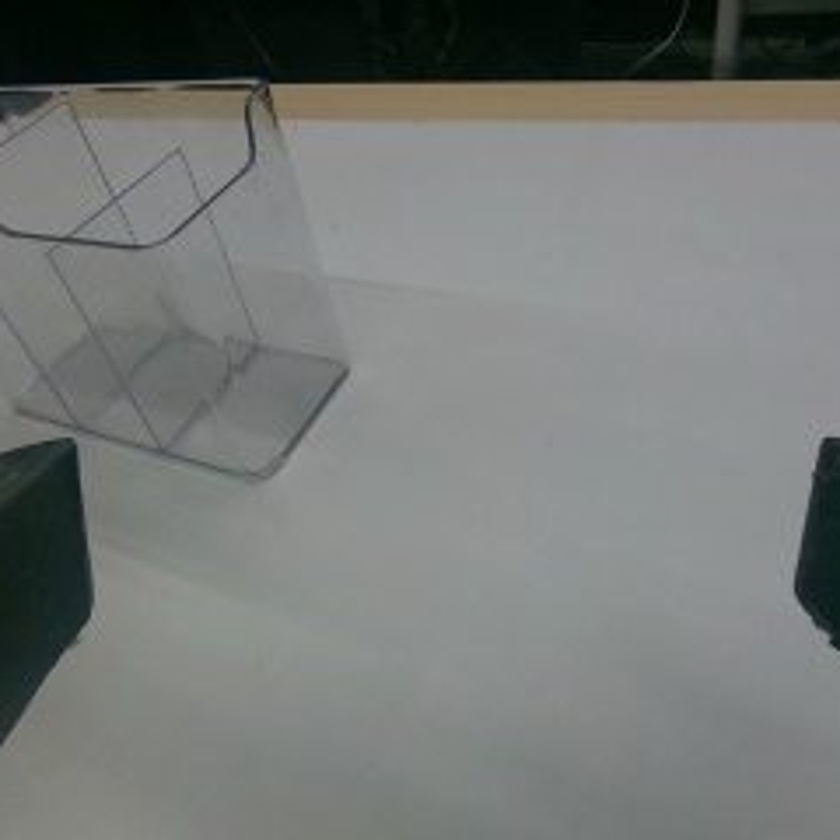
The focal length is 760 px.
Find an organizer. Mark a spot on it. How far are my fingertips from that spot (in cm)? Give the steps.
Where the fingertips would meet: pixel (430, 463), depth ≈ 11.2 cm
Organizer: pixel (106, 250), depth ≈ 18.4 cm
Ahead = object depth - fingertip depth = 18.4 - 11.2 = 7.2 cm
Right of the fingertips ≈ -7.3 cm
Down from the fingertips ≈ -4.8 cm
Distance = √(ahead² + right² + down²) = √(7.2² + (-7.3)² + (-4.8)²) = 11.3 cm
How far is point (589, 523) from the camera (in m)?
0.20
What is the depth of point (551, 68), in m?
1.58
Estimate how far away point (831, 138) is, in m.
0.30
